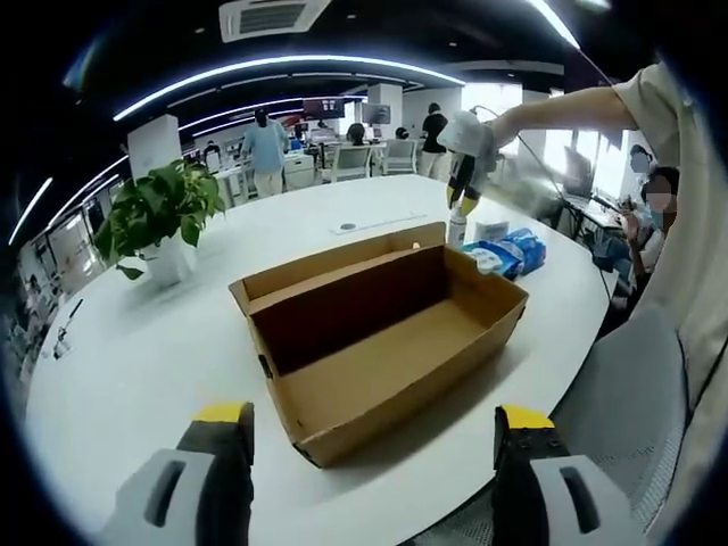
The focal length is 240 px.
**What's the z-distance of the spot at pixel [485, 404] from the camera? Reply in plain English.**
The spot at pixel [485, 404] appears at a camera distance of 23.9 centimeters.

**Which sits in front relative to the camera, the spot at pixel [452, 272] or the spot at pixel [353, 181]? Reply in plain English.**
Of the spot at pixel [452, 272] and the spot at pixel [353, 181], nearest the camera position is the spot at pixel [452, 272].

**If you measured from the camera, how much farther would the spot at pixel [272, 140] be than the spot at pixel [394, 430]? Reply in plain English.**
Measured from the camera, the spot at pixel [272, 140] sits behind the spot at pixel [394, 430] by 182.7 centimeters.

